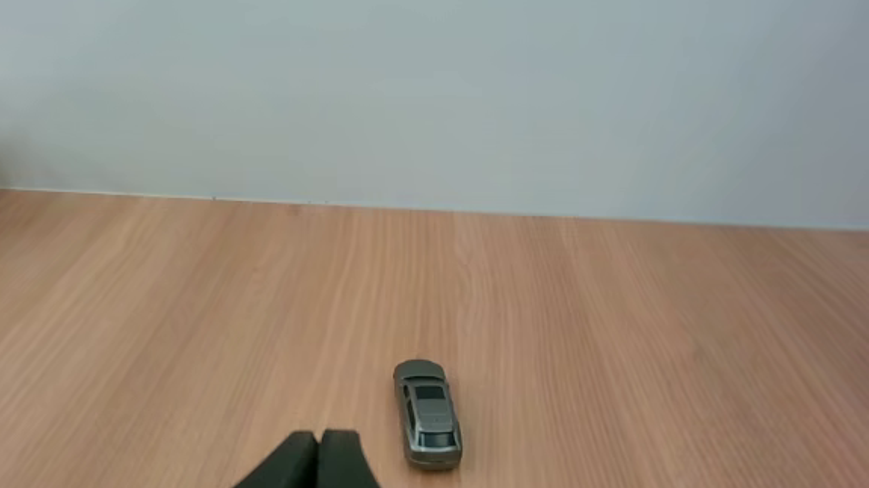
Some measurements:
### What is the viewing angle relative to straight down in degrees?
60°.

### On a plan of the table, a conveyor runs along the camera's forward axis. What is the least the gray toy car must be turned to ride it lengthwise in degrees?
13°.

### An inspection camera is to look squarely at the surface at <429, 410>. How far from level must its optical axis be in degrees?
86°.

